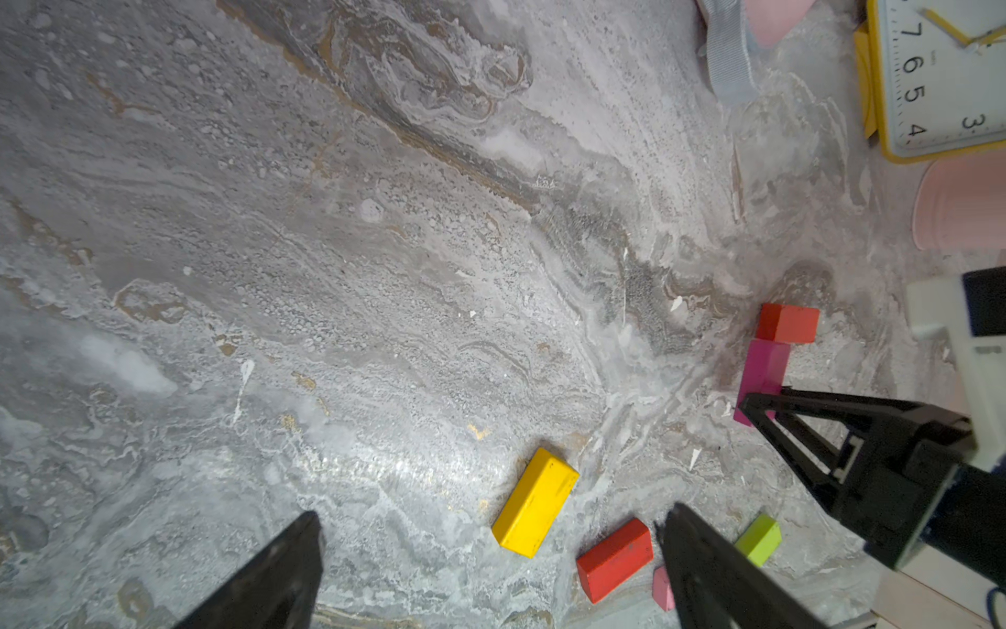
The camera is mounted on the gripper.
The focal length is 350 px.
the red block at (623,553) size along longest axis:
63 millimeters
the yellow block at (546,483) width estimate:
32 millimeters
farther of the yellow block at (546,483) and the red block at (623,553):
the red block
